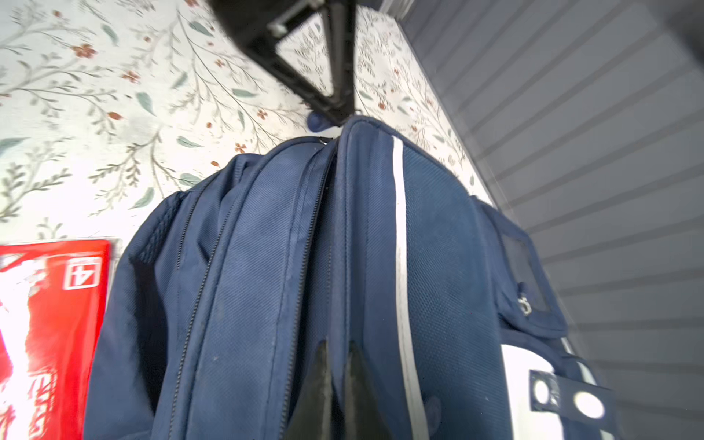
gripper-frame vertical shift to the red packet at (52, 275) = down: 3 centimetres
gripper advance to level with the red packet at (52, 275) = 8 centimetres
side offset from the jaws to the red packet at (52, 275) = left: 21 centimetres
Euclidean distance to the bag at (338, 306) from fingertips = 2 centimetres
